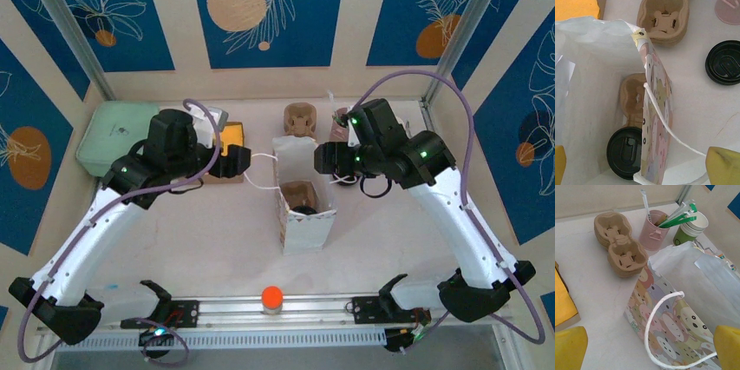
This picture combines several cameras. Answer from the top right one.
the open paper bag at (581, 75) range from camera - 10.2 inches
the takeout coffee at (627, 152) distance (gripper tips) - 8.4 inches
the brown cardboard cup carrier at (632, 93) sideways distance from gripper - Left by 0.3 inches
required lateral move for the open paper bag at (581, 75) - Left
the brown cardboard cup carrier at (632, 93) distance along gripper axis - 11.7 inches
